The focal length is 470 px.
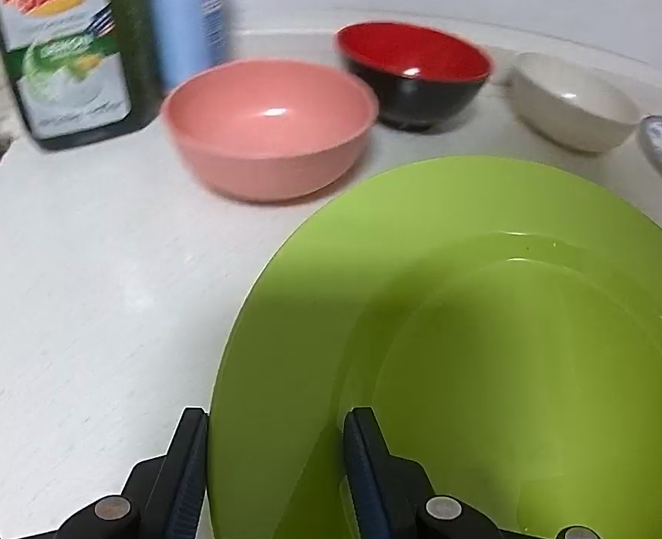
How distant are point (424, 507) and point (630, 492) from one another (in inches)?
3.95

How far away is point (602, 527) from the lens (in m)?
0.114

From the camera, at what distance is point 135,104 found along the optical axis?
1.037 feet

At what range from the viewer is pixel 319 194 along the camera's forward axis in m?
0.292

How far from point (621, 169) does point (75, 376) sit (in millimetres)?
447

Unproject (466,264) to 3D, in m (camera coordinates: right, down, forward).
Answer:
(0.048, -0.002, 0.160)

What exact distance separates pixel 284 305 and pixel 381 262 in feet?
0.118

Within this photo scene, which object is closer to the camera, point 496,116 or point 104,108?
point 104,108

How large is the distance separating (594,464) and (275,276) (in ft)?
0.393

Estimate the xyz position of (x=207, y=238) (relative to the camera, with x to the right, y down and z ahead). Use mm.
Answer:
(-70, -18, 259)

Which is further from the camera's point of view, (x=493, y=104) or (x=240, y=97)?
(x=493, y=104)

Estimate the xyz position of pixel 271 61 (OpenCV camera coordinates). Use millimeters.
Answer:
(-39, -148, 307)

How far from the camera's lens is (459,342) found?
14.6 centimetres

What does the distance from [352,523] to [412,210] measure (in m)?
0.102

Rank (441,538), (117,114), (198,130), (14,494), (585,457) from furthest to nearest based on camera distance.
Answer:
(117,114) > (198,130) > (14,494) > (585,457) > (441,538)

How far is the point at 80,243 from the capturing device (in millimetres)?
250

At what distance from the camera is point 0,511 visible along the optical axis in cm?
14.3

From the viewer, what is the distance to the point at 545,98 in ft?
1.085

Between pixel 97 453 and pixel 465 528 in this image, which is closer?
pixel 465 528

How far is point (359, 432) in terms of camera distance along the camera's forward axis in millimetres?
103

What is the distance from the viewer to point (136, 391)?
0.192 meters

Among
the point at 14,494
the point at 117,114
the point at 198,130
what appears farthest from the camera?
the point at 117,114

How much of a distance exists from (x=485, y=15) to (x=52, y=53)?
15.06 inches
